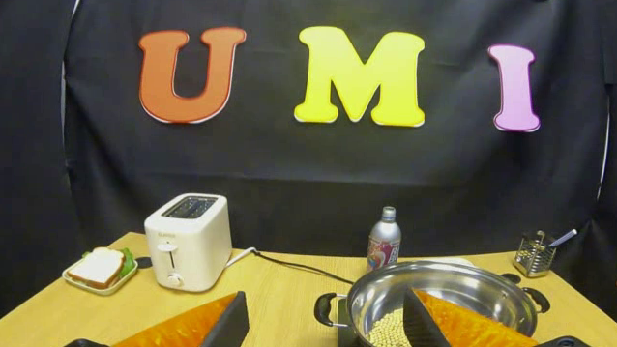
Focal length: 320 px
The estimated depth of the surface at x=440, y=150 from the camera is 81 cm.
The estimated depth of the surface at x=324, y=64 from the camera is 79 cm.
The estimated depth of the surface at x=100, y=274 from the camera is 48 cm.
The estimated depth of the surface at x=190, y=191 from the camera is 83 cm.
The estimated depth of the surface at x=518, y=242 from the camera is 83 cm.
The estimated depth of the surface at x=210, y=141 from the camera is 81 cm.
